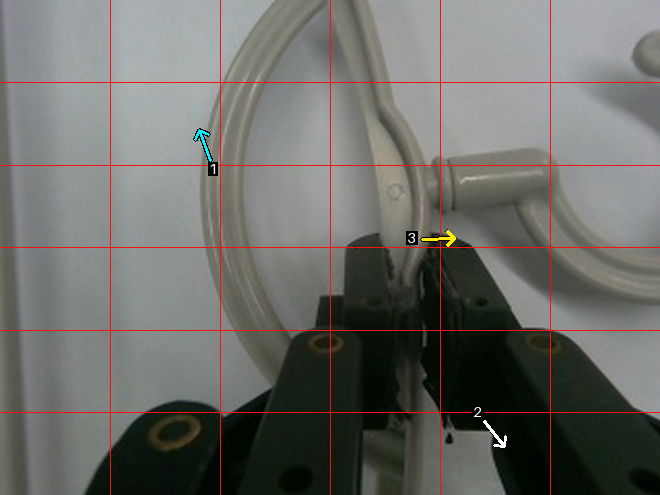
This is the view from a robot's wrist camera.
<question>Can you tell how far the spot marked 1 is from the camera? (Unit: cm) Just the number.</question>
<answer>12.2</answer>
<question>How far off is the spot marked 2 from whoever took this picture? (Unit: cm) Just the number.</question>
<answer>6.9</answer>
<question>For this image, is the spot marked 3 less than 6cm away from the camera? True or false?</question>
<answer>False</answer>
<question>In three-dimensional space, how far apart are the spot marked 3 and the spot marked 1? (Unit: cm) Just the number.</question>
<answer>7.5</answer>
